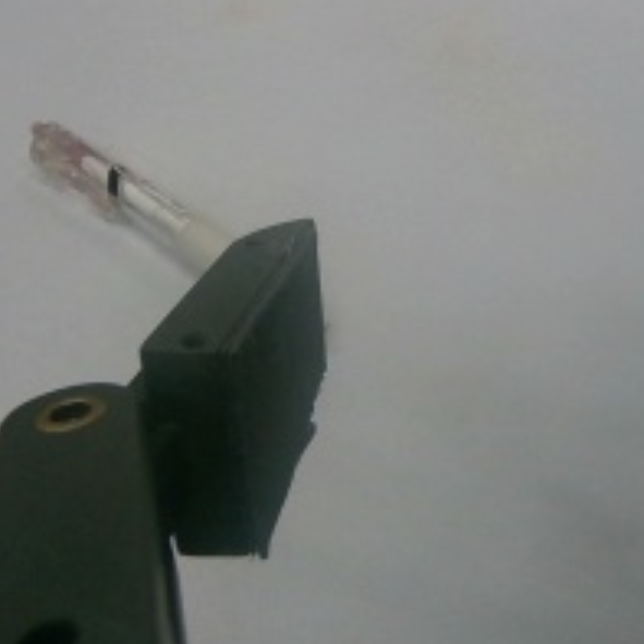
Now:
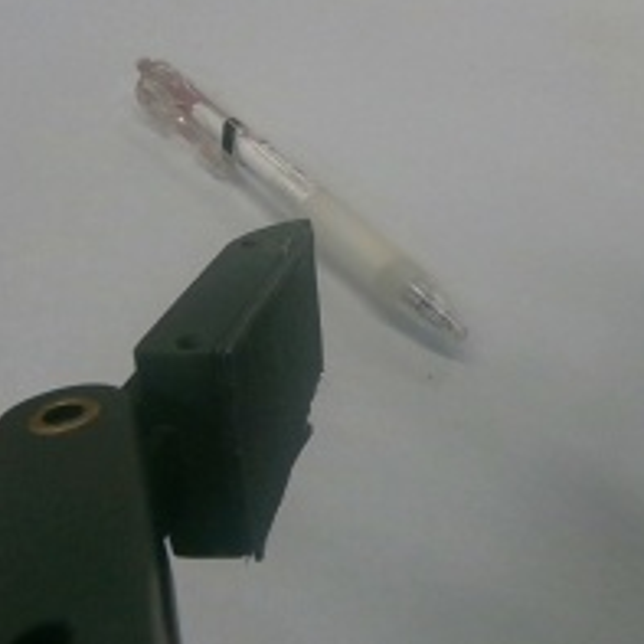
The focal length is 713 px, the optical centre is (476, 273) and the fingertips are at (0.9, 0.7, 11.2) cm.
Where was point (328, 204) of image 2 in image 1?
[205, 230]
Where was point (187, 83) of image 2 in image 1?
[77, 140]
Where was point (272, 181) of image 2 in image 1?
[154, 215]
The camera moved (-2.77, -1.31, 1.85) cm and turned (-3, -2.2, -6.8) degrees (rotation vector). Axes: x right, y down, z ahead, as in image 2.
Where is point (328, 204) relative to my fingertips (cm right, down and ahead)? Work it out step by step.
Same point in image 1: (205, 230)
Lens distortion: small
Without the rotation = (205, 230) rotated by (3, 2.2, 6.8) degrees = (244, 163)
Parallax in x = 244 - 328 = -84 px
Pixels from centre = 244 - 476 = -232 px
Depth = (focal length · move right - pixels from centre · move ahead) / parallax = (713 · (-2.77) - (-232) · 1.85) / (-84) = (-1975.01 - (-429.2)) / (-84) = -1545.81 / (-84) = 18.4 cm
Right of the camera = (x - centre x) · depth / focal length = (328 - 476) · 18.4 / 713 = -3.8 cm
Down from the camera = (y - centre y) · depth / focal length = (204 - 273) · 18.4 / 713 = -1.8 cm
From the fingertips = (right, down, depth) - fingertips = (-3.8, -1.8, 18.4) - (0.9, 0.7, 11.2) = (-4.7, -2.5, 7.2) cm
Would closing now pinch that exact spot? no
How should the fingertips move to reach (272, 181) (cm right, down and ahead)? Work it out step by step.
Same point in image 1: (154, 215)
Lens distortion: small
Without the rotation = (154, 215) rotated by (3, 2.2, 6.8) degrees = (195, 143)
Parallax in x = 195 - 272 = -77 px
Pixels from centre = 195 - 476 = -281 px
Depth = (focal length · move right - pixels from centre · move ahead) / parallax = (713 · (-2.77) - (-281) · 1.85) / (-77) = (-1975.01 - (-519.85)) / (-77) = -1455.16 / (-77) = 18.9 cm
Right of the camera = (x - centre x) · depth / focal length = (272 - 476) · 18.9 / 713 = -5.4 cm
Down from the camera = (y - centre y) · depth / focal length = (181 - 273) · 18.9 / 713 = -2.4 cm
From the fingertips = (right, down, depth) - fingertips = (-5.4, -2.4, 18.9) - (0.9, 0.7, 11.2) = (-6.3, -3.1, 7.7) cm
Would closing now pinch that exact spot? no
